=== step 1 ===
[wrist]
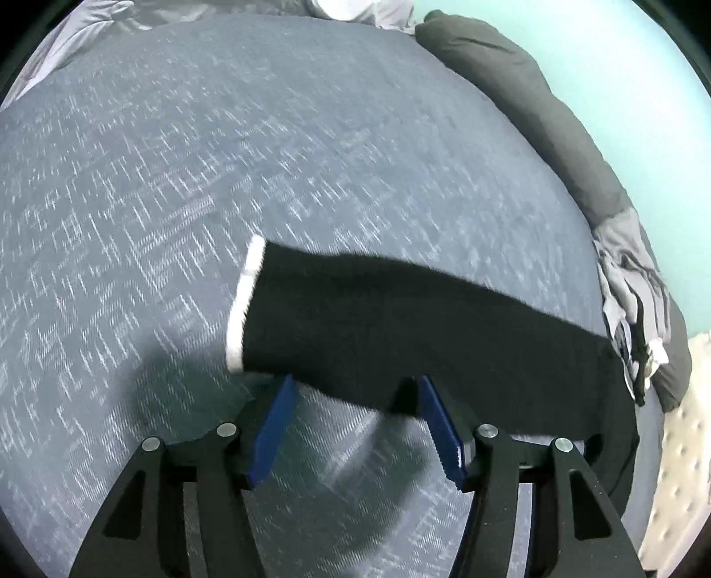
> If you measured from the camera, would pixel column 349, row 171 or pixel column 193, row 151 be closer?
Pixel column 193, row 151 is nearer.
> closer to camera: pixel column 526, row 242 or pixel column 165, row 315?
The nearer one is pixel column 165, row 315.
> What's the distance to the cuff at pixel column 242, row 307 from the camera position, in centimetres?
It's 12.4 centimeters away.
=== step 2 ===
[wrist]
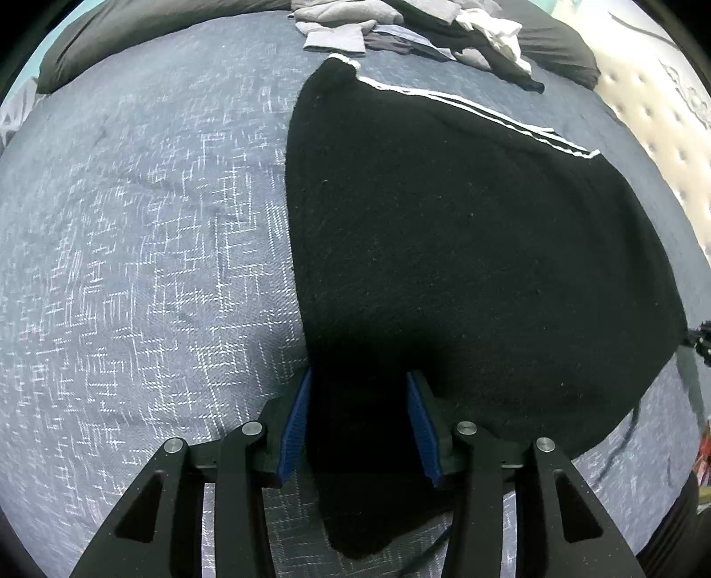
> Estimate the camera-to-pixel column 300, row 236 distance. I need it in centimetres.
The depth is 13.1 centimeters.
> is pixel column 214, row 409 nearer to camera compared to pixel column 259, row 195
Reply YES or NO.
YES
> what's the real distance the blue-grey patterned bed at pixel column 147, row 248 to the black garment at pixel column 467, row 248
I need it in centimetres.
They're about 17.5 centimeters apart.
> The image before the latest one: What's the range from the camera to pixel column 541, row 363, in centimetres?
The camera is 20.6 centimeters from pixel column 541, row 363.
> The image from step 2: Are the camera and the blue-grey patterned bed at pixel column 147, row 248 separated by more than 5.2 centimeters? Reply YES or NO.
YES
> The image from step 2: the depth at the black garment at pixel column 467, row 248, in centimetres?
About 14.0 centimeters.
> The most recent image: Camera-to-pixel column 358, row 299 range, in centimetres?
That's 12.5 centimeters.
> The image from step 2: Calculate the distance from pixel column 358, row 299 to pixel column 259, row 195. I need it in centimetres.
Looks like 8.1 centimeters.
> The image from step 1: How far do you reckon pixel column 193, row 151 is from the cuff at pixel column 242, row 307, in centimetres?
roughly 11.6 centimeters
